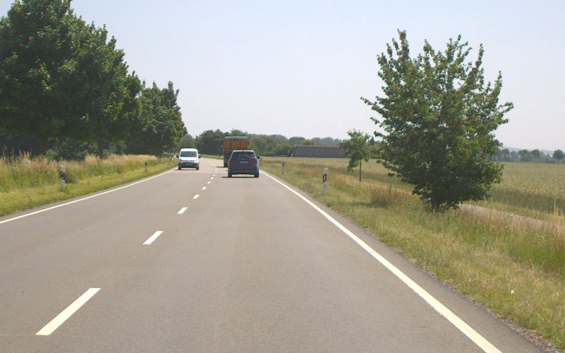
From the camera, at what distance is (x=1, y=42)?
65646 millimetres

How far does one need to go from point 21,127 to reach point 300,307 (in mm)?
51448

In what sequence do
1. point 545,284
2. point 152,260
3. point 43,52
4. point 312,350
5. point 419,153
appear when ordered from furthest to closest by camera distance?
point 43,52
point 419,153
point 152,260
point 545,284
point 312,350

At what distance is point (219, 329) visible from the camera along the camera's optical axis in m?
12.8

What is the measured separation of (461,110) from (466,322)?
31.5m

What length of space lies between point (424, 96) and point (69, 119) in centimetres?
2286

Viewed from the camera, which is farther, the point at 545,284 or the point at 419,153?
the point at 419,153

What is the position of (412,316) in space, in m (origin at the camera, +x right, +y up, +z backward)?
(1.23, -1.31, -13.85)

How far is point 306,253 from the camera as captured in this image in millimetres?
22185

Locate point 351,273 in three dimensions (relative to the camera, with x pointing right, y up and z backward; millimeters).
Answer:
(877, -1235, -18712)

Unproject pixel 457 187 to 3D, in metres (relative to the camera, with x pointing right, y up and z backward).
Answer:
(5.38, -0.33, -45.05)

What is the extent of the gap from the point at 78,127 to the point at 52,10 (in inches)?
208

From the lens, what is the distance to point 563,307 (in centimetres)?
1514

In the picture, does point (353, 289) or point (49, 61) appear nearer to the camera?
point (353, 289)

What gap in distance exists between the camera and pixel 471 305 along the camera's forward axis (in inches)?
587

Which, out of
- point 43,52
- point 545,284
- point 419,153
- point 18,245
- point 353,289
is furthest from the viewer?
point 43,52

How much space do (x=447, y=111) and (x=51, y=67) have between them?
23.9 meters

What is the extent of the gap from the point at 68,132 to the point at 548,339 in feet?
173

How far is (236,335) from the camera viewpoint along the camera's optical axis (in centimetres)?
1239

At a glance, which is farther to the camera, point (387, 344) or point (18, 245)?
point (18, 245)

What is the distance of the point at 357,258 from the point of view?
21.3 meters

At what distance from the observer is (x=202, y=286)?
659 inches

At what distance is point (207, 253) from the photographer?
2206 cm
